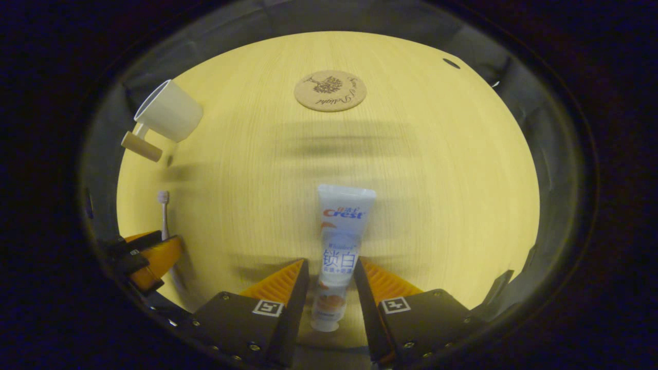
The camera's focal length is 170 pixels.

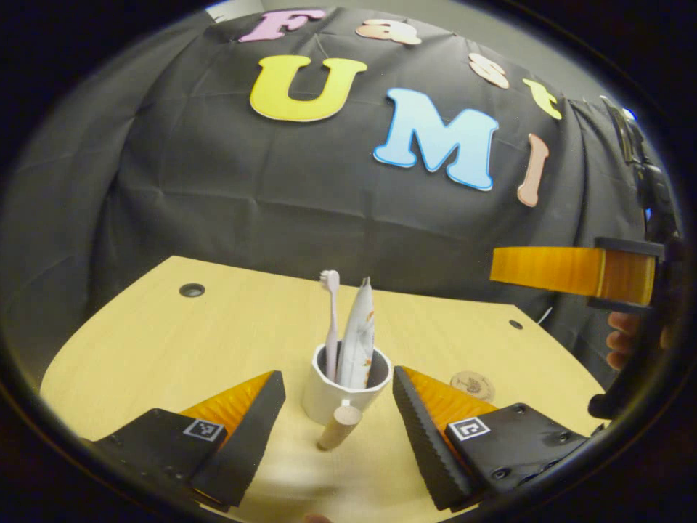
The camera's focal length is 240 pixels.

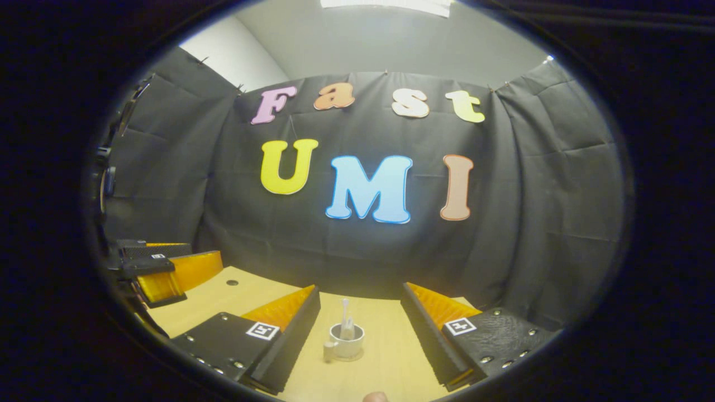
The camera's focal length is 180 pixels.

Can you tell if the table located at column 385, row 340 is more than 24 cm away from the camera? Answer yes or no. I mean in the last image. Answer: Yes.
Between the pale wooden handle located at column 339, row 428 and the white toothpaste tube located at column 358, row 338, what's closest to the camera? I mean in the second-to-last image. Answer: pale wooden handle
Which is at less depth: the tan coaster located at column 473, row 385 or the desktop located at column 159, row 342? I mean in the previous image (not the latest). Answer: desktop
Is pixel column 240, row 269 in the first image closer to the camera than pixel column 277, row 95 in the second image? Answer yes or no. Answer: Yes.
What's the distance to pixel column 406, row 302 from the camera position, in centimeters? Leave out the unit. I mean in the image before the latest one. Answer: 59.5
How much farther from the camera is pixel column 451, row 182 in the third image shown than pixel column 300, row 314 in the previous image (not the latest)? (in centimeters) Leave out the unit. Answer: 26.9
